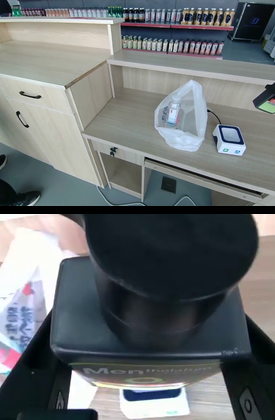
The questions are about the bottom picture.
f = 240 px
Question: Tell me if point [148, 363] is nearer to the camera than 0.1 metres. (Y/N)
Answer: Y

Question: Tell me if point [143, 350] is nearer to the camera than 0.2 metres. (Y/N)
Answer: Y

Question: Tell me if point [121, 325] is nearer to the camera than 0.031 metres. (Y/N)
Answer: N

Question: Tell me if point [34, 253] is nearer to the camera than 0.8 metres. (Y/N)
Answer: Y

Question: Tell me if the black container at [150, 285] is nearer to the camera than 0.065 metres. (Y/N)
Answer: Y

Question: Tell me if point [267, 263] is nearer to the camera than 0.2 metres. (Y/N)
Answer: N

